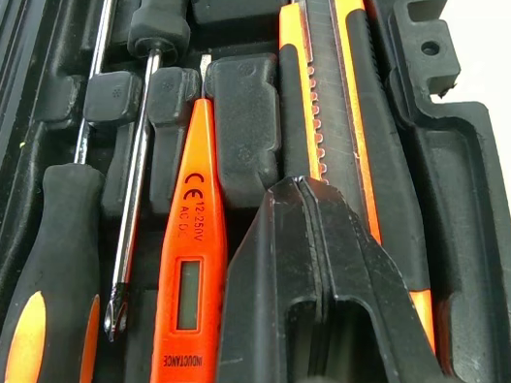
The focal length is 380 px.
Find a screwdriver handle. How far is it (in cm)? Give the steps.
Pixel: (48, 338)
Opposite edges: (19, 280), (97, 292)
Apparent size = √((97 - 19)² + (292 - 280)²) = 79 px
Physical size ≈ 2.1 cm
Depth = focal length × physical size / apparent size = 380 × 2.1 / 79 = 10.1 cm
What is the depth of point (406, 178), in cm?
10.0
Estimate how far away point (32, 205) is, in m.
0.12
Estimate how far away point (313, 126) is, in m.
0.11
